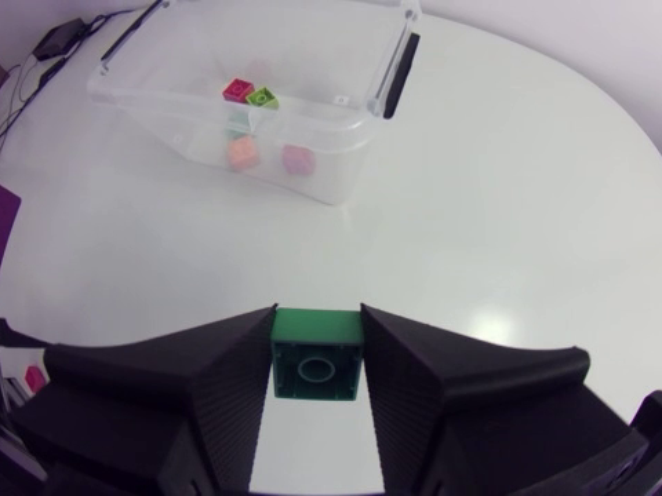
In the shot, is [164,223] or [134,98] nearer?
[134,98]

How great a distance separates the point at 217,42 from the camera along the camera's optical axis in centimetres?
32.1

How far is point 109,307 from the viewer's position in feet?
1.081

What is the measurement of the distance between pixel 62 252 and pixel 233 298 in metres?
0.316

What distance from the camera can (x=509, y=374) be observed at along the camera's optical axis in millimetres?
41

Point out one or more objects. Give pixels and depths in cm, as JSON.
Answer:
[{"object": "container", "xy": [334, 174], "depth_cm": 25.6}, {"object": "green brick", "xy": [316, 365], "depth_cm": 10.1}]

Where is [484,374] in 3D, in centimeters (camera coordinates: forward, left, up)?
(4.3, -2.4, -2.0)

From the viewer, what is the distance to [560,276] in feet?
0.990

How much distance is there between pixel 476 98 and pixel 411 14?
0.218m

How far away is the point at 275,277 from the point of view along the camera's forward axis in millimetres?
327

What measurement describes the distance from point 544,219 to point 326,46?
32.8 cm

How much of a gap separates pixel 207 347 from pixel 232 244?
296 mm

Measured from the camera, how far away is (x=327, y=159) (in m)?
0.227

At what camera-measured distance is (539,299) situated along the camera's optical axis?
0.978 ft

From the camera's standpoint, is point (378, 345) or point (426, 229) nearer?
point (378, 345)

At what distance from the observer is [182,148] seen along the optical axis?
32.9 cm

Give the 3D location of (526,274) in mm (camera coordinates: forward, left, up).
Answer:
(306, -221, -33)

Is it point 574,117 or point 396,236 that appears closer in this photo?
point 396,236
